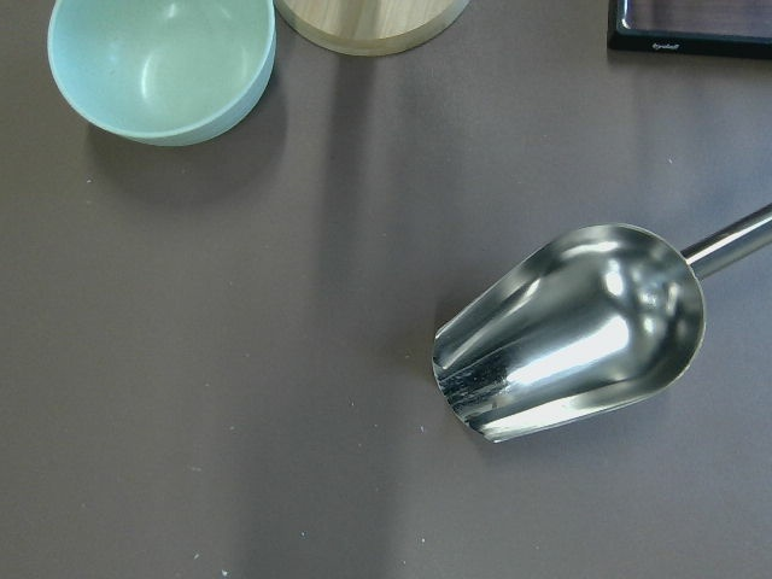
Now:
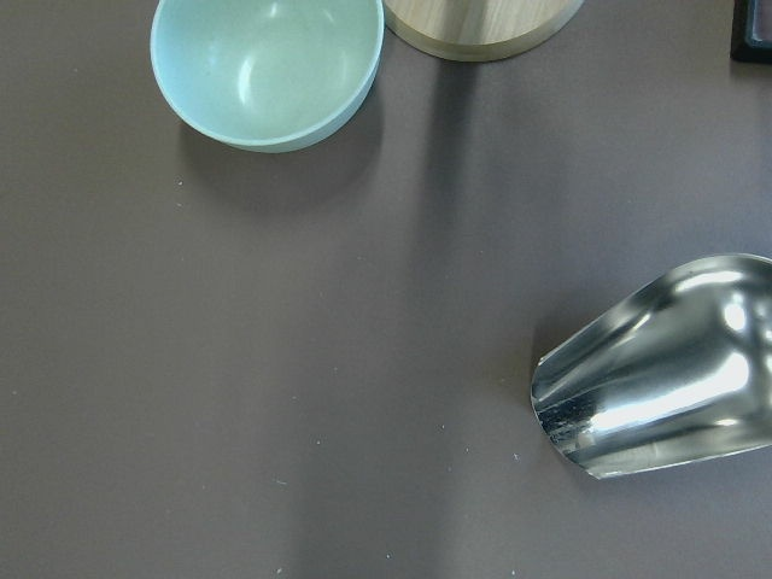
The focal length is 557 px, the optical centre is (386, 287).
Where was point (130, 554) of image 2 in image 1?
[46, 552]
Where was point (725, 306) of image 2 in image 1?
[605, 274]
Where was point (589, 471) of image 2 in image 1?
[490, 436]
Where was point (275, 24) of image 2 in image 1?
[176, 23]
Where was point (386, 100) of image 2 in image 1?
[288, 93]
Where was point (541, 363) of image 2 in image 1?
[442, 332]
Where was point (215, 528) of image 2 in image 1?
[131, 520]
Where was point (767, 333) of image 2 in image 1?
[643, 296]
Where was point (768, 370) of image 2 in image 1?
[646, 331]
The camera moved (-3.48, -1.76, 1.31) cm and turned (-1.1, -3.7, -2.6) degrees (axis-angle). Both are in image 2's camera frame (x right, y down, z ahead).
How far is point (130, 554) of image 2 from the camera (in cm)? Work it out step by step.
Same point in image 1: (46, 552)
Lens distortion: small
Without the rotation = (46, 552) rotated by (1.1, 3.7, 2.6) degrees = (85, 516)
Disparity in x = 85 - 130 = -45 px
Pixels from centre = 85 - 386 = -301 px
Depth = (focal length * move right - pixels from centre * move ahead) / disparity = (557 * (-3.48) - (-301) * 1.31) / (-45) = (-1938.36 - (-394.31)) / (-45) = -1544.05 / (-45) = 34.3 cm
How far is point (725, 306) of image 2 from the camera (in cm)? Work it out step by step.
Same point in image 1: (605, 274)
Lens distortion: small
Without the rotation = (605, 274) rotated by (1.1, 3.7, 2.6) degrees = (648, 274)
Disparity in x = 648 - 725 = -77 px
Pixels from centre = 648 - 386 = 262 px
Depth = (focal length * move right - pixels from centre * move ahead) / disparity = (557 * (-3.48) - 262 * 1.31) / (-77) = (-1938.36 - 343.22) / (-77) = -2281.58 / (-77) = 29.6 cm
